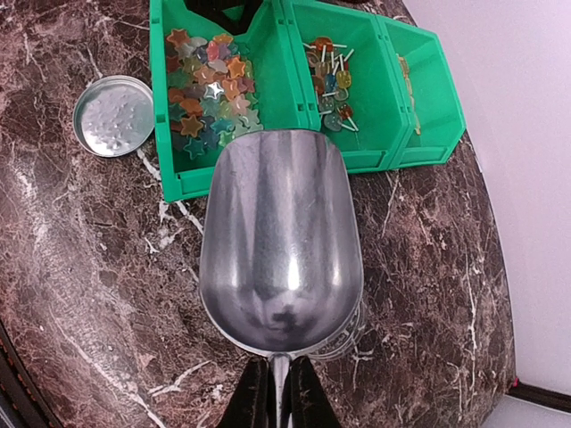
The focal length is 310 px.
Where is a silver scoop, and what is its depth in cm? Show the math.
Location: (282, 262)
Edge pixels: (200, 275), (362, 275)
Span in pixels = 362 - 200 = 162 px
Actual span: about 5.6 cm
Distance = focal length * actual span / span in pixels = 310 * 5.6 / 162 = 10.7 cm
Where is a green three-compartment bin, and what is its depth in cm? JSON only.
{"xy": [385, 143], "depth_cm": 31.4}
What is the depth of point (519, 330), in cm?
49.0
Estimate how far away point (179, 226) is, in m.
0.276
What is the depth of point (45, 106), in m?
0.232
